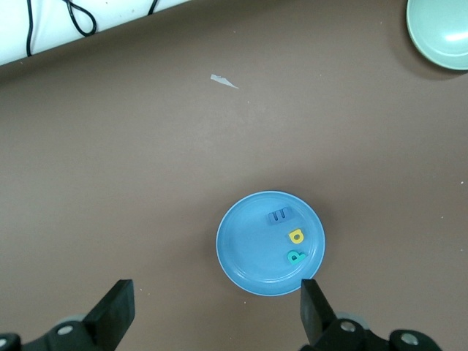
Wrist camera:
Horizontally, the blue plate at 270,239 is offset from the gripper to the right.
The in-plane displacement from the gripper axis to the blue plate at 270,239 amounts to 0.074 m right and 0.083 m down.
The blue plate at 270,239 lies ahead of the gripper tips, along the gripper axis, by 0.360 m.
